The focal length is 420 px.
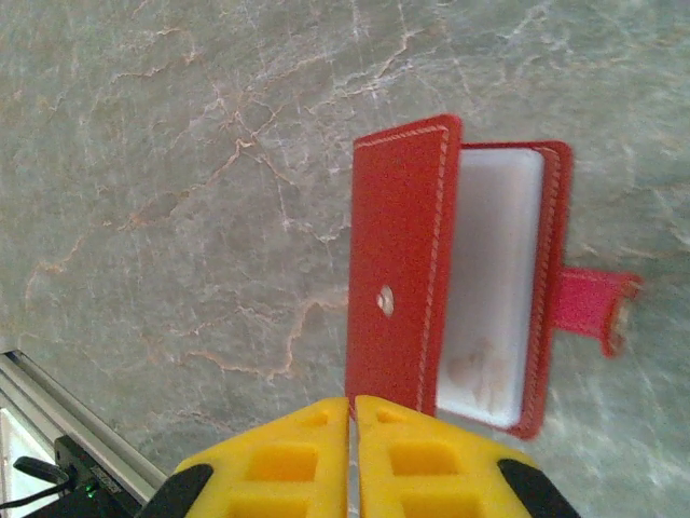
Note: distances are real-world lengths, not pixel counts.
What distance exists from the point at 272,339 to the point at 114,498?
0.865 feet

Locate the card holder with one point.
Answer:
[399,270]

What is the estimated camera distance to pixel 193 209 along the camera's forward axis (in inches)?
10.15

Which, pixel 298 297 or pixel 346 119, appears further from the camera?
pixel 298 297

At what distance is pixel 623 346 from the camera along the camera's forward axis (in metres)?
0.132

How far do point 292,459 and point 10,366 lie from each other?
61.6 cm

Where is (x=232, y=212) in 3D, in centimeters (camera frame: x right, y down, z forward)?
(-6.6, -2.4, 23.7)

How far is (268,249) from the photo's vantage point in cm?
22.2

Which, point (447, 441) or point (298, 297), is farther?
point (298, 297)

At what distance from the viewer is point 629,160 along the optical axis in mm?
126

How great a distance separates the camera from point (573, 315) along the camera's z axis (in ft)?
0.452

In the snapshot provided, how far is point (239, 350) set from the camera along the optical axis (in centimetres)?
24.6

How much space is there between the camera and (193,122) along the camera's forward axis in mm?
249

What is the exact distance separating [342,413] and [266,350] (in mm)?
159

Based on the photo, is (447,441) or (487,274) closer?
(447,441)

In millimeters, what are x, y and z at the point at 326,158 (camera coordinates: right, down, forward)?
(-11, -45, 193)

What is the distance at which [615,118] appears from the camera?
0.416 feet

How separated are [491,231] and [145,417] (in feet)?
0.993
